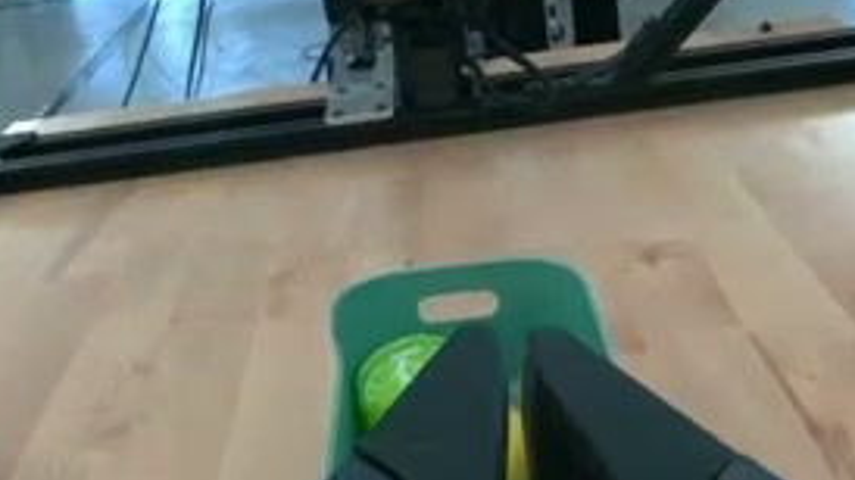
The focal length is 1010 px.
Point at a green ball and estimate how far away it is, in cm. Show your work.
Position in the image: (379, 366)
Edges: (360, 405), (420, 333)
Apparent size = sqrt((420 - 360)**2 + (405 - 333)**2) = 94 px
True size ~ 3.7 cm
Depth = focal length * true size / apparent size = 1010 * 3.7 / 94 = 39.8 cm
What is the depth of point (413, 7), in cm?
72.5
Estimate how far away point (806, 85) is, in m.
0.735
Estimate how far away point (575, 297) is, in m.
0.400
